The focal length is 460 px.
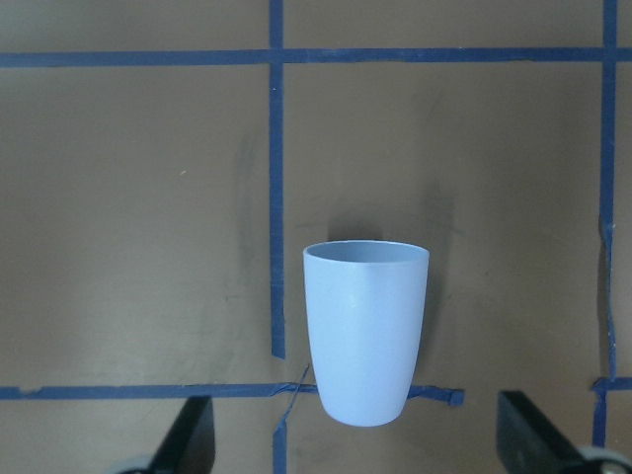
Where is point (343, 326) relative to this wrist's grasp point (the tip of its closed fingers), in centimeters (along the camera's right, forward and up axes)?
(0.3, 10.6, 0.7)

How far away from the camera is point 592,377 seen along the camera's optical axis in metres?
0.334

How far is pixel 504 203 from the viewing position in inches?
12.85

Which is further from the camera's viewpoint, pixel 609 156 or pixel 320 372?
pixel 609 156

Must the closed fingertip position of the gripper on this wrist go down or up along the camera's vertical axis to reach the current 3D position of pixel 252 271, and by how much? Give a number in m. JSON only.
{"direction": "up", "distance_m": 0.035}

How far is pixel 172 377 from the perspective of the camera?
333 mm

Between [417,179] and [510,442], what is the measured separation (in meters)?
0.216

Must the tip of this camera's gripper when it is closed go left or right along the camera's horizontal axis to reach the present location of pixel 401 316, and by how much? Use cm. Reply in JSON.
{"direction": "right", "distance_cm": 3.7}

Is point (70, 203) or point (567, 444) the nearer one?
point (567, 444)

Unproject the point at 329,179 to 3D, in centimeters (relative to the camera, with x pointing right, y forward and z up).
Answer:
(0.9, 32.5, 4.2)

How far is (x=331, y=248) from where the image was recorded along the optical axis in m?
0.318

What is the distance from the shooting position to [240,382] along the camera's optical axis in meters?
0.333

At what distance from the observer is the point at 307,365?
1.094 feet

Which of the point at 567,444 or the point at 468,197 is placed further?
the point at 468,197

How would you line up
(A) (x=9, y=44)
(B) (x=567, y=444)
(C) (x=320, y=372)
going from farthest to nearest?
1. (A) (x=9, y=44)
2. (C) (x=320, y=372)
3. (B) (x=567, y=444)

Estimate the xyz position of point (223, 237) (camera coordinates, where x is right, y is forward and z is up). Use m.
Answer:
(-0.067, 0.327, 0.001)

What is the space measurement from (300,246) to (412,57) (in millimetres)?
153

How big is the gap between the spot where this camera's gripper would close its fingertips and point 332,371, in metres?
0.118

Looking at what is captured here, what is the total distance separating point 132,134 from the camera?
322 millimetres

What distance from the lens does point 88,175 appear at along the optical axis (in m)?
0.323

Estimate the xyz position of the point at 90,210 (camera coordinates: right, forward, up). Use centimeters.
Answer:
(-16.1, 32.5, 2.0)

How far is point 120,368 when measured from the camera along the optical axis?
33.2 cm

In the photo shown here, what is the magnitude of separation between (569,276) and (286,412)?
0.227 metres

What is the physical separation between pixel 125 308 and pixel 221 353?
76 millimetres

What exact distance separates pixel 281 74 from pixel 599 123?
22.7 centimetres

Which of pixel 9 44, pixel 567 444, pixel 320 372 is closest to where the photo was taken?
pixel 567 444

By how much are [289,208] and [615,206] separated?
23.3 centimetres
